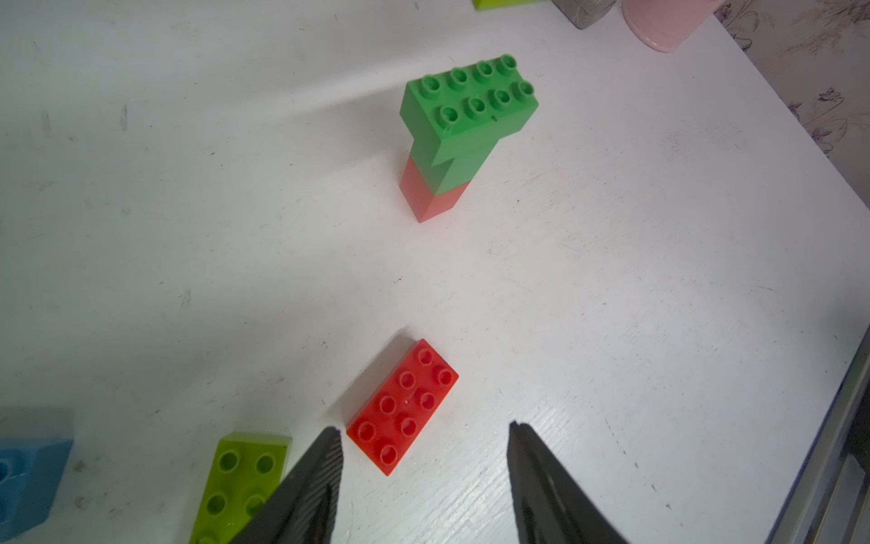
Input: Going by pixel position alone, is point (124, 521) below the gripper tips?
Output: Yes.
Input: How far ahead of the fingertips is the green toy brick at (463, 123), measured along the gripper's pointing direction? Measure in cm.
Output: 9.0 cm.
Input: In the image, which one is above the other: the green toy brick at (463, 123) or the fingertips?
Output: The green toy brick at (463, 123).
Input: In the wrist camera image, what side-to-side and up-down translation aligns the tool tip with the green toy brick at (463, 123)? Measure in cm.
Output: Right by 1.5 cm / up by 8.0 cm.
